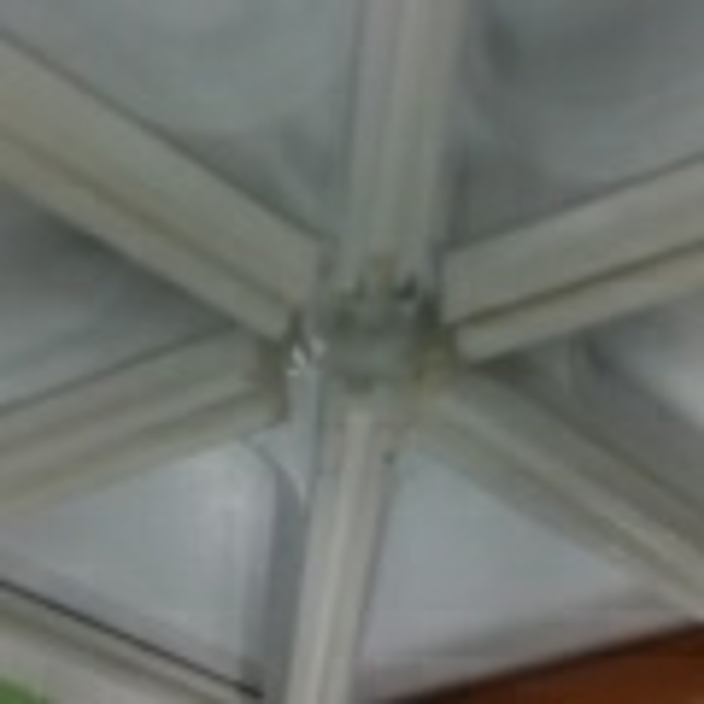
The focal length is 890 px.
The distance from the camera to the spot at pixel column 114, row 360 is 0.109m.
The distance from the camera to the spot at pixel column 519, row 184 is 0.094m.
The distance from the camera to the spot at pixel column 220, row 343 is 0.097m.
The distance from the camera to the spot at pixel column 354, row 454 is 0.102m.
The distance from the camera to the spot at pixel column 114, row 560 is 0.134m.
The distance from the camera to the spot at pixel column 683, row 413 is 0.116m.
